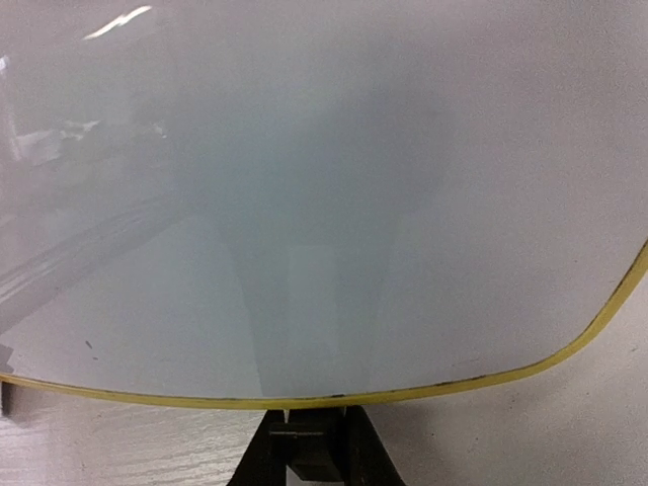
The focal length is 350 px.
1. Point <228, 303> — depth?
Estimated at 6.2 cm.
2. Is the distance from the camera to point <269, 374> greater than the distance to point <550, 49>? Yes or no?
Yes.
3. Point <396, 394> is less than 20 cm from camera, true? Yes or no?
Yes.
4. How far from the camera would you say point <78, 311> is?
6.5 cm, roughly.
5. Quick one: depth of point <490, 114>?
4.2 cm, roughly.
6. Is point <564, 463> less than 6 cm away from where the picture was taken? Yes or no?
No.
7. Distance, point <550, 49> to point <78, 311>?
Roughly 10.0 cm.
